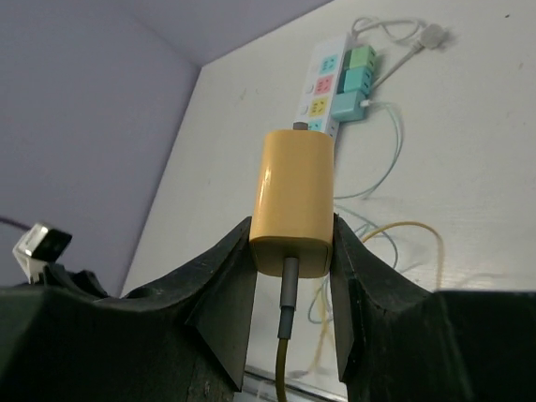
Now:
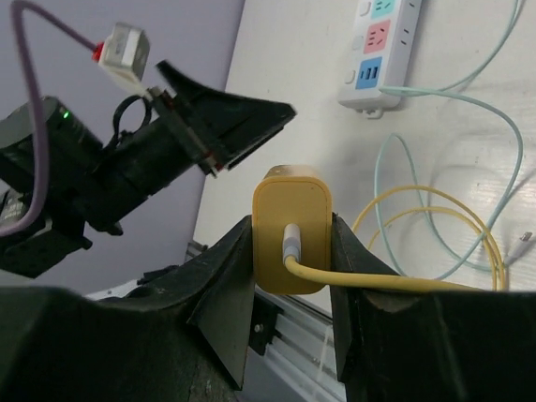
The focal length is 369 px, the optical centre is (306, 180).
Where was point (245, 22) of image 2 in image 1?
[188, 121]
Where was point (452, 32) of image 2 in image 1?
[357, 157]
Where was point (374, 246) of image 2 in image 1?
[301, 311]
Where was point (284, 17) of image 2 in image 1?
[226, 124]
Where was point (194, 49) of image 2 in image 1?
[138, 138]
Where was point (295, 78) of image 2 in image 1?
[235, 174]
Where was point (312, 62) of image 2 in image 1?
[251, 163]
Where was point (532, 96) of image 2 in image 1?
[406, 204]
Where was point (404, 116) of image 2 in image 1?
hidden
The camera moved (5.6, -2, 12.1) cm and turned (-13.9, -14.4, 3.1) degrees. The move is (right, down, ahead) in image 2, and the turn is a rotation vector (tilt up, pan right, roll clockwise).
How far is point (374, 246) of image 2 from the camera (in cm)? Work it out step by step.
Match in image 1: (301, 311)
Lens distortion: small
Corrected for the turn = (301, 311) rotated by (13.9, 14.4, -3.1) degrees = (398, 216)
Disparity in y = 216 - 246 = -30 px
Pixels from centre = 216 - 180 = 36 px
Depth = (focal length × move down - pixels from centre × move ahead) / disparity = (369 × (-2) - 36 × 12.1) / (-30) = (-738 - 435.6) / (-30) = -1173.6 / (-30) = 39.1 cm
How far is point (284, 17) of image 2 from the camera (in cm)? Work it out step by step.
Match in image 1: (226, 124)
Lens distortion: small
Corrected for the turn = (226, 124) rotated by (13.9, 14.4, -3.1) degrees = (313, 31)
Disparity in x = 313 - 284 = 29 px
Pixels from centre = 313 - 306 = 7 px
Depth = (focal length × move right - pixels from centre × move ahead) / disparity = (369 × 5.6 - 7 × 12.1) / 29 = (2066.4 - 84.7) / 29 = 1981.7 / 29 = 68.3 cm
